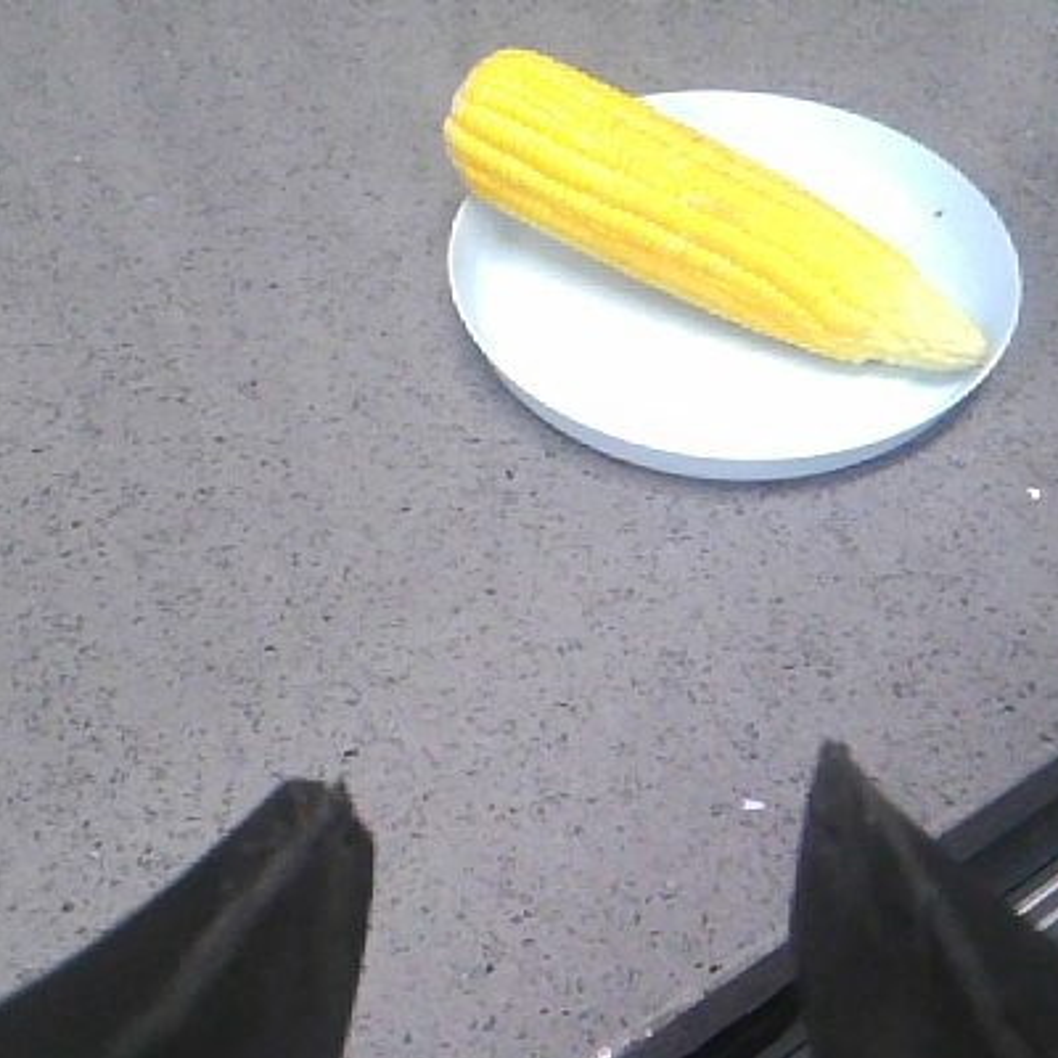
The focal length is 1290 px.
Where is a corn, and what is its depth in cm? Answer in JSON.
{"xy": [548, 144], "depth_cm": 39.9}
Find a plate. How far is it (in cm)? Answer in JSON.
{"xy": [644, 376], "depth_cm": 40.9}
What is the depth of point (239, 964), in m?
0.09
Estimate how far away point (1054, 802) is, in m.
0.37
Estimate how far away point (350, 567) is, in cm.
36.7
